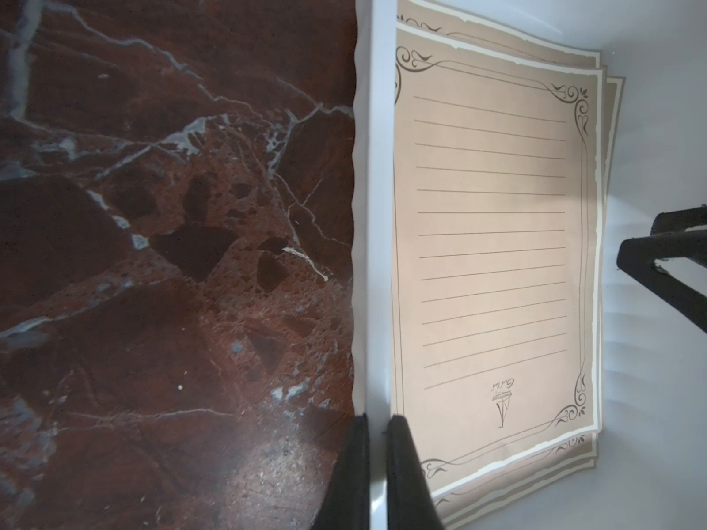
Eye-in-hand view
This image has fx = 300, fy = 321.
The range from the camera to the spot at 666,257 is 0.131 m.
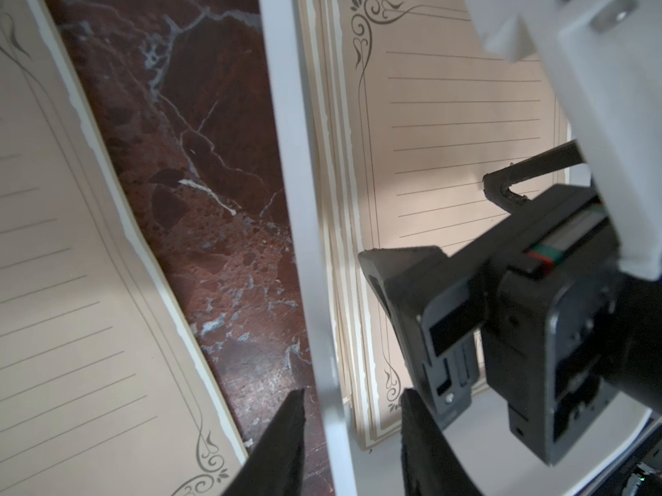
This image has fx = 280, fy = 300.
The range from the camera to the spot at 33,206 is 0.119 m.
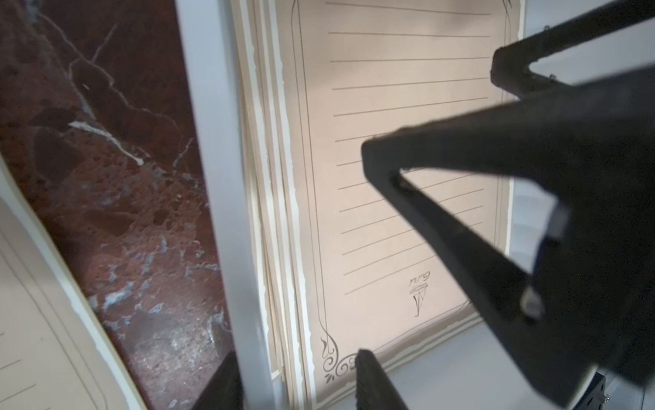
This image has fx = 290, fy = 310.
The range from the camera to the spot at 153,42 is 0.108 m.
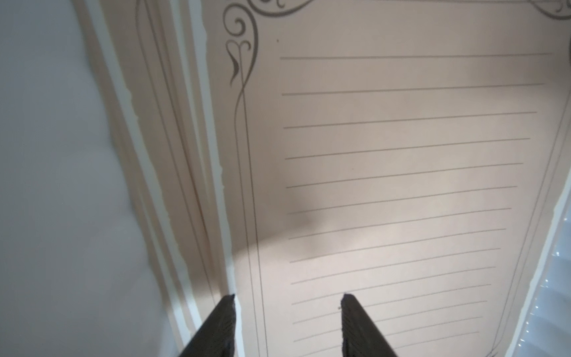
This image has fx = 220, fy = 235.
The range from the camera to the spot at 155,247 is 0.096 m.
